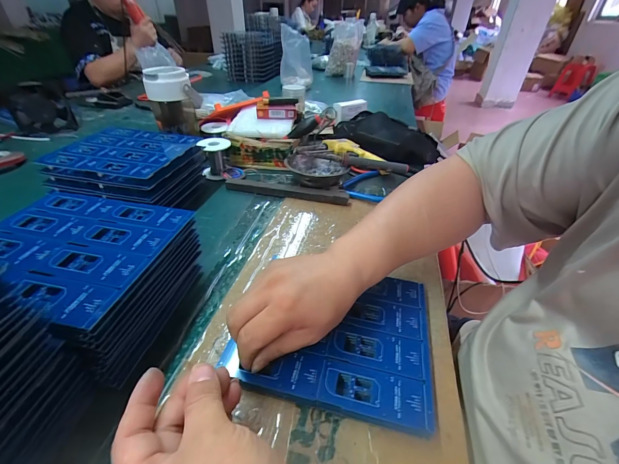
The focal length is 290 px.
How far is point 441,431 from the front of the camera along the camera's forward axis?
0.812 ft

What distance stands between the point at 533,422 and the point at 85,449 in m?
0.36

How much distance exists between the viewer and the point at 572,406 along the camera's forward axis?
218 millimetres

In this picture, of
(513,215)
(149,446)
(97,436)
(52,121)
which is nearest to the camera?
(149,446)

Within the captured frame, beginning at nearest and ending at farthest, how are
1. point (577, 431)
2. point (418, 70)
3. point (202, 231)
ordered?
point (577, 431) → point (202, 231) → point (418, 70)

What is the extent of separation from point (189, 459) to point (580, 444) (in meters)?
0.26

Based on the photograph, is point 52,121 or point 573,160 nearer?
point 573,160

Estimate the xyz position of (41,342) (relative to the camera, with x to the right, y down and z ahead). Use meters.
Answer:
(-0.200, 0.082, 0.219)

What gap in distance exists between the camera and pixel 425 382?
0.26 m

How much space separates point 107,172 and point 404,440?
480mm

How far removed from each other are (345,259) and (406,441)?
158 millimetres

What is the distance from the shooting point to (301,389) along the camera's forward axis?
0.26 m

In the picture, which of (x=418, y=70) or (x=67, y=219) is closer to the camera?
(x=67, y=219)

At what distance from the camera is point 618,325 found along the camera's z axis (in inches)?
8.23

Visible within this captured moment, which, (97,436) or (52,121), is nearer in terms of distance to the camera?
(97,436)

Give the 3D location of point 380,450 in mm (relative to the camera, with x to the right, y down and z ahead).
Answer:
(58, 178, 238)

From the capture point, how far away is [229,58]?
52.46 inches

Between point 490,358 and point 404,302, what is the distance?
0.10 m

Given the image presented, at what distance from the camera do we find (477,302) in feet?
2.53

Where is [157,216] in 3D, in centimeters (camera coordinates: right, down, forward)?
(-17.4, -1.8, 33.6)

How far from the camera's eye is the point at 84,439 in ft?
0.78

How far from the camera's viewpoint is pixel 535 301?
0.28 metres

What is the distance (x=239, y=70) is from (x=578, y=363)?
147.6cm
